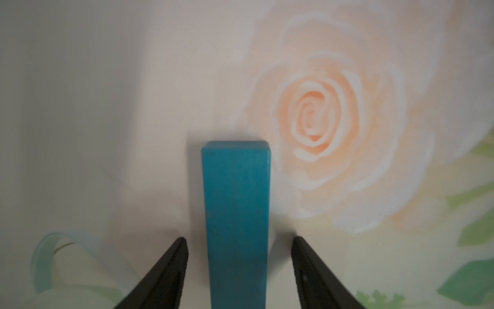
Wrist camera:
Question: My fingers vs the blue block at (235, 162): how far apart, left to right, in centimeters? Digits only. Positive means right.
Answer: -0.3

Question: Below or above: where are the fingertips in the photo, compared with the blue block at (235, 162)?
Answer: below

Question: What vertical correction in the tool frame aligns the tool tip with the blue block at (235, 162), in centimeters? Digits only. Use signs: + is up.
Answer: 4.9

